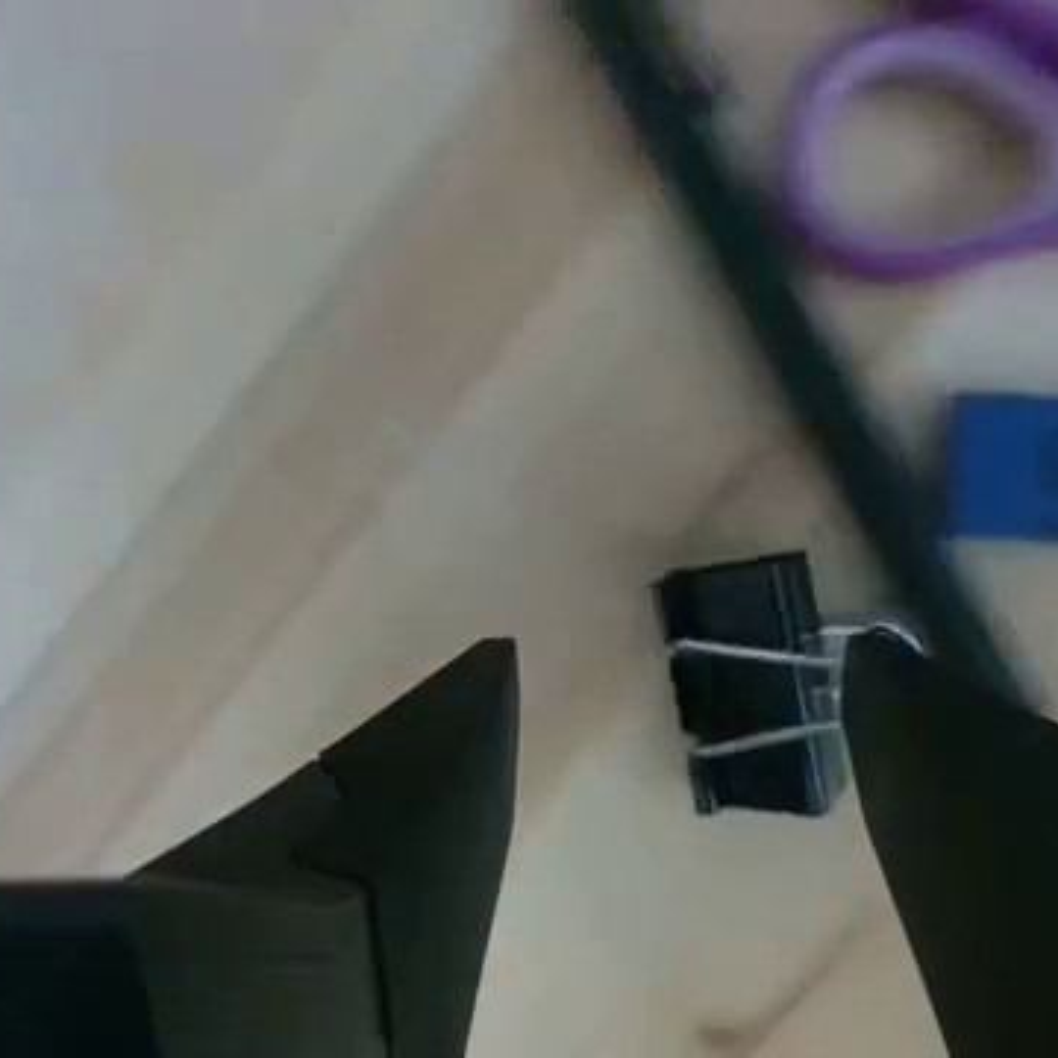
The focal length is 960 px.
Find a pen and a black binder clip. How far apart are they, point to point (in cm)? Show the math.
Pen: at (777, 351), depth ≈ 13.0 cm
Black binder clip: at (745, 683), depth ≈ 12.7 cm
Difference in the image plane ≈ 4.5 cm
Depth difference = 13.0 − 12.7 = 0.3 cm
Straight-line distance = √(difference in the image plane² + depth difference²) = √(4.5² + 0.3²) = 4.5 cm
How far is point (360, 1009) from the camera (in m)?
0.055
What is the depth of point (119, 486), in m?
0.135
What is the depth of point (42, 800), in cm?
13.6
